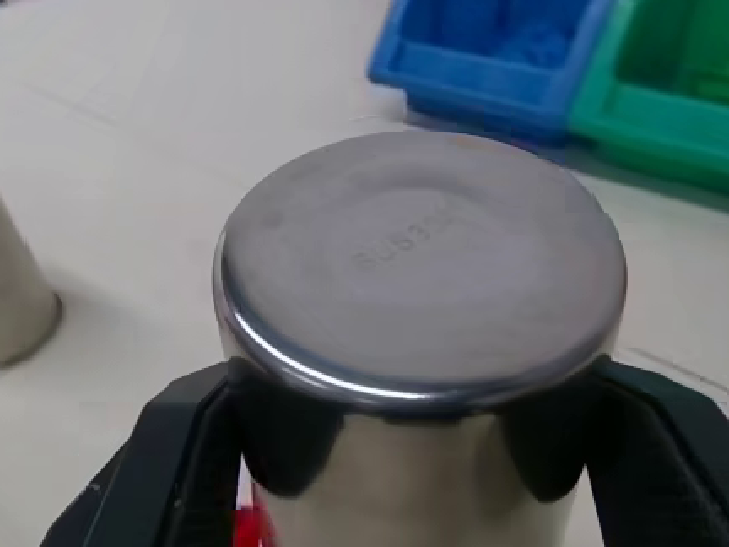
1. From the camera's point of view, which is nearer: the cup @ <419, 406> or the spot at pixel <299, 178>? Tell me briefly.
Pretty sure it's the cup @ <419, 406>.
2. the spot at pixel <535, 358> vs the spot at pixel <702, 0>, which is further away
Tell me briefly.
The more distant is the spot at pixel <702, 0>.
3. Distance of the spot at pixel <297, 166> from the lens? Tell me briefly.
0.102 m from the camera.
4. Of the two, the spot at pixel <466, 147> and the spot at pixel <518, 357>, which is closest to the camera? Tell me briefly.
The spot at pixel <518, 357> is nearer.
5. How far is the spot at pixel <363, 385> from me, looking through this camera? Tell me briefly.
Maybe 0.068 m.
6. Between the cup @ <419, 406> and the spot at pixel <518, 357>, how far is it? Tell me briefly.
Looks like 0.012 m.
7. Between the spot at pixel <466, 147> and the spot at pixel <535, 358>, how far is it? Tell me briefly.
~0.045 m
